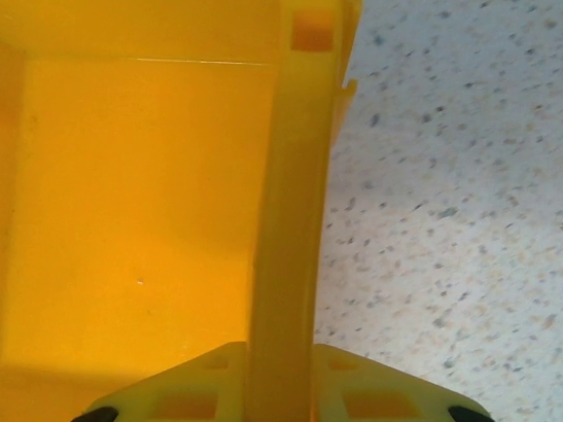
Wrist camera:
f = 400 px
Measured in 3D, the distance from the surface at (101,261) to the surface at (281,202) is 10.1 centimetres.
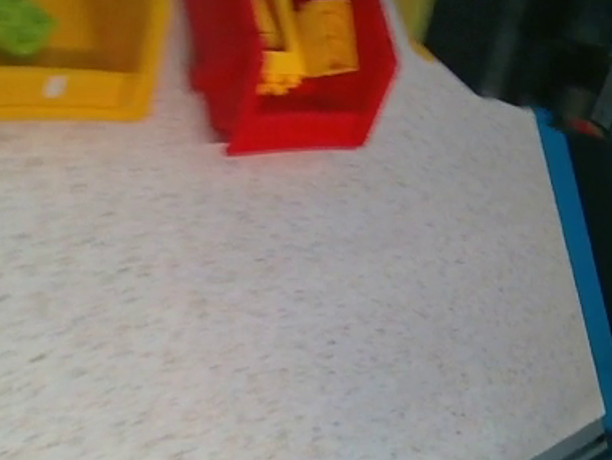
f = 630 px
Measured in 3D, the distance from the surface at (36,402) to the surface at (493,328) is 39.6 centimetres.
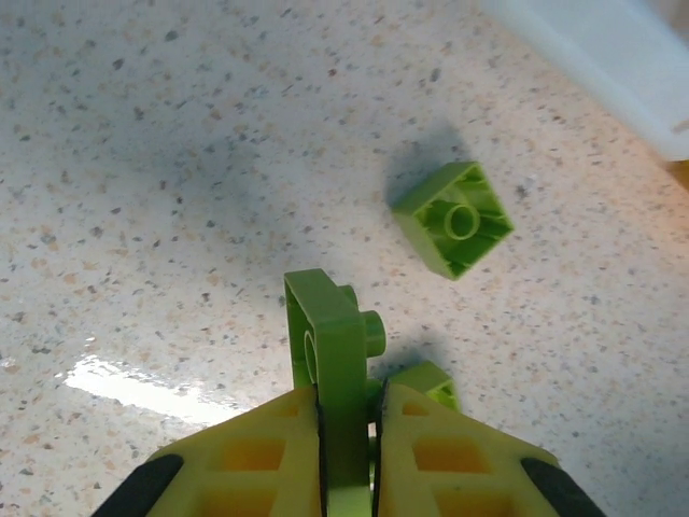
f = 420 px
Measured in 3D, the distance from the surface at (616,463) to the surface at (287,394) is 24.2 centimetres.
